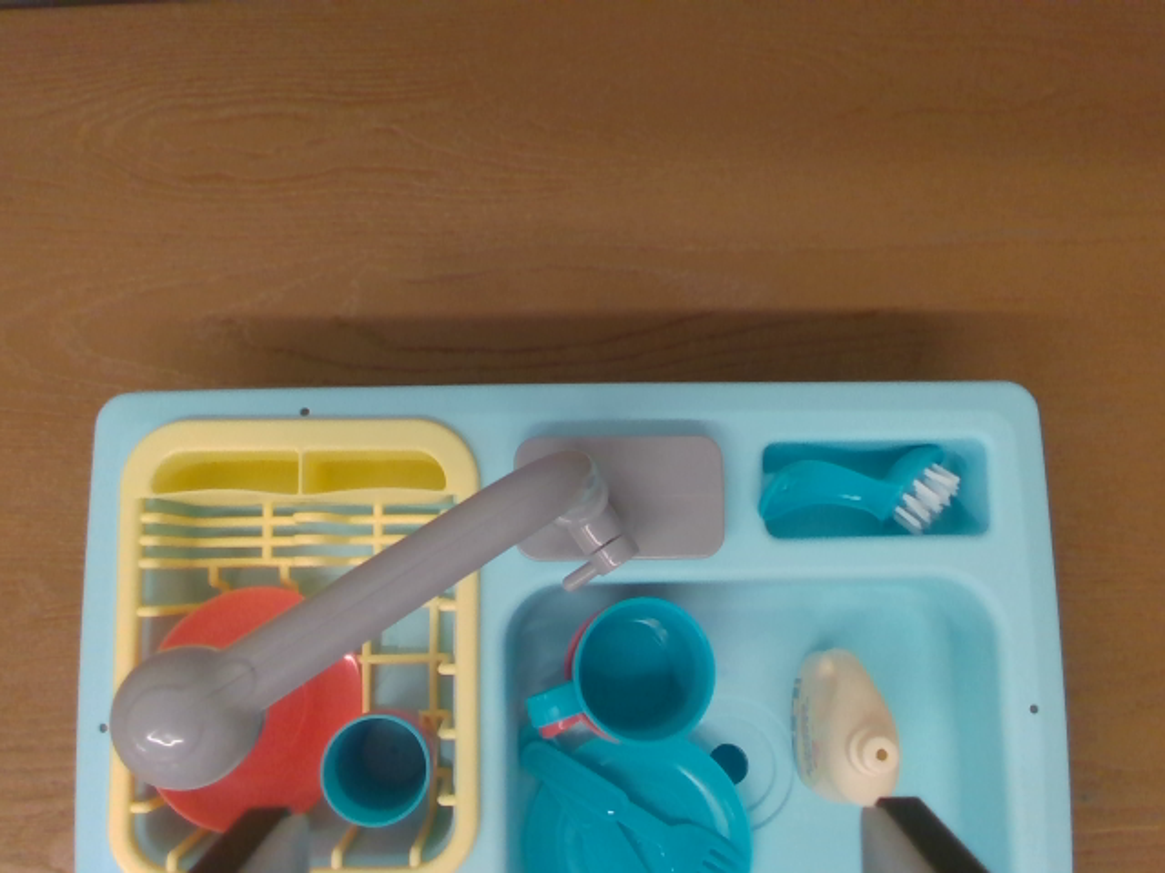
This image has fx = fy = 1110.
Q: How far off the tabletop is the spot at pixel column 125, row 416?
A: about 3.6 in
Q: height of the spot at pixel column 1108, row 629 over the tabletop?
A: about 0.0 in
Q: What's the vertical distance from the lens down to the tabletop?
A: about 21.8 in
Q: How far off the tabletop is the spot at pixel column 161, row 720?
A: about 11.9 in
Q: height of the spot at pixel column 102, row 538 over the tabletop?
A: about 3.8 in
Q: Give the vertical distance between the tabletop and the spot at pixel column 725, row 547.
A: about 3.9 in
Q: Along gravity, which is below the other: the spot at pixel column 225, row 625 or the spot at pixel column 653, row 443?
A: the spot at pixel column 225, row 625
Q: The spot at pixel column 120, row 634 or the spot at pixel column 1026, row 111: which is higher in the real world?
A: the spot at pixel column 120, row 634
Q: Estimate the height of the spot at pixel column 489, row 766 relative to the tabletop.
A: about 3.9 in
